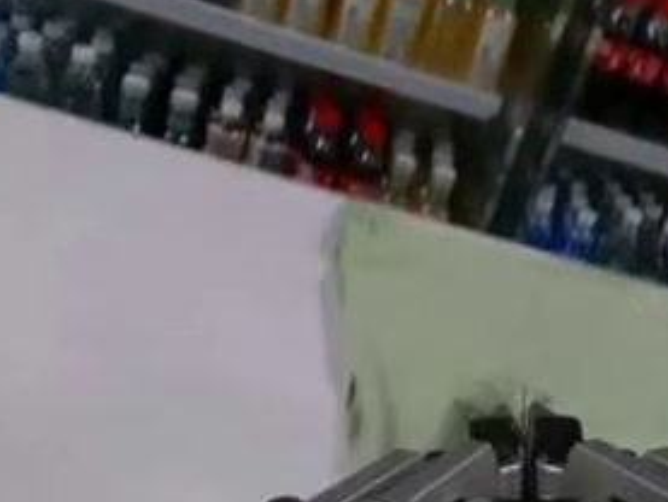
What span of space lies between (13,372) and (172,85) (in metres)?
1.085

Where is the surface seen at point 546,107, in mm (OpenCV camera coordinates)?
(324, -219, 1170)

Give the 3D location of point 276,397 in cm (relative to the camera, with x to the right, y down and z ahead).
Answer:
(-2.5, 6.9, 38.7)

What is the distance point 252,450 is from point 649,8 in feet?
3.705

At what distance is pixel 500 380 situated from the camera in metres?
0.436

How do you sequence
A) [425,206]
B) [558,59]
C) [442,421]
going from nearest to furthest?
1. [442,421]
2. [558,59]
3. [425,206]

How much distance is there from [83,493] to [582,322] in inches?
12.80

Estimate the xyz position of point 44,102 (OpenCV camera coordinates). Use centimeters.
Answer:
(-43.1, -22.7, 129.2)

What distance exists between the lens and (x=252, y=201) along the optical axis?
53.2cm

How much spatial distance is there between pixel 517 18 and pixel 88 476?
1.085 metres

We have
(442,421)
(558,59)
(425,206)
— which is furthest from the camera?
(425,206)

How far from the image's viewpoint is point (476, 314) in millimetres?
488

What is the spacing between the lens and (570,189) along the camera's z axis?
144.7 centimetres

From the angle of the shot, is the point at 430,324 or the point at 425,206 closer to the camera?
the point at 430,324

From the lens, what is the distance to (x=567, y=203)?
4.575 feet

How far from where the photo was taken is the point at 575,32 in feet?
3.635

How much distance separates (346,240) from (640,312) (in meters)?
0.219

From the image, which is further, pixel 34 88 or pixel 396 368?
pixel 34 88

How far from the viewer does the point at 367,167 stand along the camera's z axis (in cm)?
130.6

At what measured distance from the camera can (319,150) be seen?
129.5 cm

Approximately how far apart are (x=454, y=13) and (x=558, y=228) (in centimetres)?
41.7

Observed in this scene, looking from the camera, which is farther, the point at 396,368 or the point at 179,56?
the point at 179,56

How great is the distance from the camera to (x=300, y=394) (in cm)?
39.3
